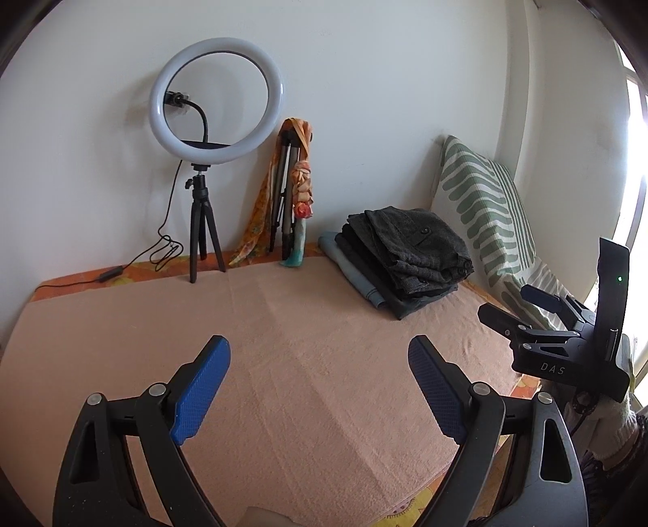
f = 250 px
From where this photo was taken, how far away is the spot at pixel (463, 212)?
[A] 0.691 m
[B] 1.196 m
[A] 0.691 m
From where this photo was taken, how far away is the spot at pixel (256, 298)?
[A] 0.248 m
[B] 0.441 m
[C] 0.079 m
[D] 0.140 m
[B] 0.441 m
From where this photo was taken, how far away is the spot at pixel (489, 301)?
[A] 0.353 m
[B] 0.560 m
[B] 0.560 m
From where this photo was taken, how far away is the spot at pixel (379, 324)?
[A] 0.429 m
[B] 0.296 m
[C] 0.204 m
[A] 0.429 m
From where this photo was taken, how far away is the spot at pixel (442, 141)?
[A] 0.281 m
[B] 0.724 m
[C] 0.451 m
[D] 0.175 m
[B] 0.724 m
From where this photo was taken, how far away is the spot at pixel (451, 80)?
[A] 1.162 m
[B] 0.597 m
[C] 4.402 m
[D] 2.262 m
[B] 0.597 m
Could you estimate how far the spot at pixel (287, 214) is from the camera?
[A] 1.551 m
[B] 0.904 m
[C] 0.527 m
[C] 0.527 m
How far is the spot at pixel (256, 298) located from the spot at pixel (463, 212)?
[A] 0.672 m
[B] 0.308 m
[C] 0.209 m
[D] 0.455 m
[A] 0.672 m
